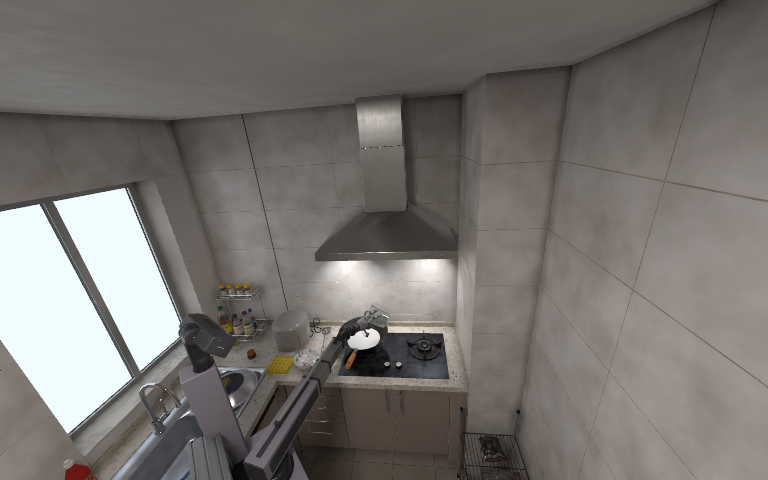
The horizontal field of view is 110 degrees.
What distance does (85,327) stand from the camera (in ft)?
4.886

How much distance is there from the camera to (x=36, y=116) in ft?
3.902

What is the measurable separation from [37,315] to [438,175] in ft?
7.219

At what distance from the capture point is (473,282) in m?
1.426

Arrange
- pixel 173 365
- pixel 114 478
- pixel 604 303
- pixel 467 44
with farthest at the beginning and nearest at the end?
pixel 173 365 → pixel 114 478 → pixel 604 303 → pixel 467 44

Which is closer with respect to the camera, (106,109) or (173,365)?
(106,109)

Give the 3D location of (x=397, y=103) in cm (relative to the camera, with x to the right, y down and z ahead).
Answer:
(7.1, -71.8, 143.9)

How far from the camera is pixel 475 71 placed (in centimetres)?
100.7

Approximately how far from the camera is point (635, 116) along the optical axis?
73.7 centimetres

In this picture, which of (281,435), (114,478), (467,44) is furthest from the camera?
(114,478)

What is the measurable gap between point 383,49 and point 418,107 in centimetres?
105.2

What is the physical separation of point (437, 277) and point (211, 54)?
177.4 centimetres

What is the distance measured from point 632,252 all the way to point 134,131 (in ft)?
7.894

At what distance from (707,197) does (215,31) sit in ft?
3.306

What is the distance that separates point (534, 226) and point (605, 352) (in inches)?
22.29

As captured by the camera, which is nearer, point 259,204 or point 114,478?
point 114,478

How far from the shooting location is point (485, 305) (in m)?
1.434

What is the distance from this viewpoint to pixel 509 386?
1614 millimetres

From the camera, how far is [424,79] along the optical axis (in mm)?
1086

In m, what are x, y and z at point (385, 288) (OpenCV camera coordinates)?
(0.012, 0.376, 2.124)

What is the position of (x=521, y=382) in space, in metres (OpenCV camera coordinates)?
(0.801, 0.830, 1.594)

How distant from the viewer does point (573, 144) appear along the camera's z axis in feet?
3.378

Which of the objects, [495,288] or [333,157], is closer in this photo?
[495,288]
